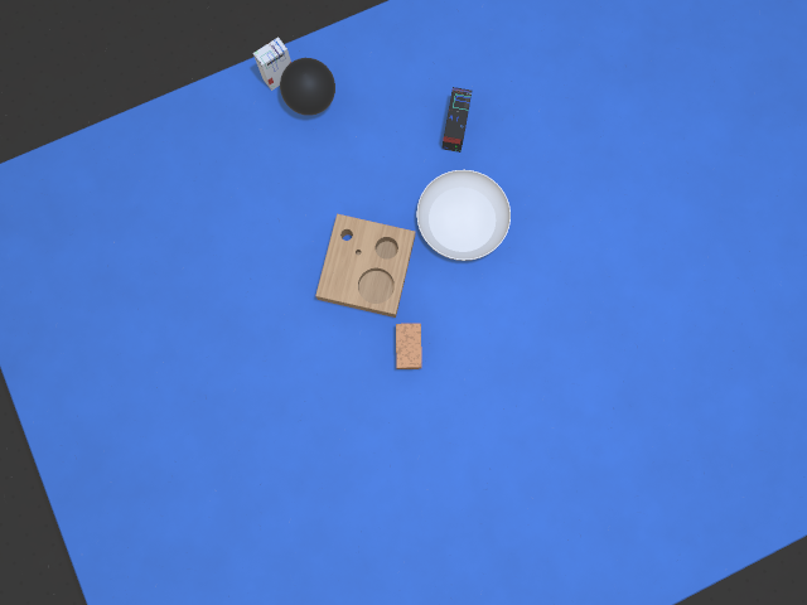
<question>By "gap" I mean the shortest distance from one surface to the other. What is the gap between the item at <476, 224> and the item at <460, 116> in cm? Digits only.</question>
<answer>3.1</answer>
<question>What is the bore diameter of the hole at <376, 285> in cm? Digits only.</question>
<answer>4.2</answer>
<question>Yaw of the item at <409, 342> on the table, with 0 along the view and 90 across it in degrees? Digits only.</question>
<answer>3</answer>
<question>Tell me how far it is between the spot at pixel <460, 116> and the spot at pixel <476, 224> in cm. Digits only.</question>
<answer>13.0</answer>
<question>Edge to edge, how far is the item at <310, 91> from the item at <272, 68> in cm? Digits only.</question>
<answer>0.6</answer>
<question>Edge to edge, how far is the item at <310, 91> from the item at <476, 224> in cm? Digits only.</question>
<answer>15.5</answer>
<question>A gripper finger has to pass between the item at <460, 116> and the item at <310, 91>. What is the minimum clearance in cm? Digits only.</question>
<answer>13.9</answer>
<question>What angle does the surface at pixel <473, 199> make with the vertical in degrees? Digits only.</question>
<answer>90</answer>
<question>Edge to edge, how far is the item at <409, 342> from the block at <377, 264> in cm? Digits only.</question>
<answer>1.0</answer>
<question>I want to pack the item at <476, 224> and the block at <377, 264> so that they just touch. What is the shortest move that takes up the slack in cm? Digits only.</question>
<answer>0.6</answer>
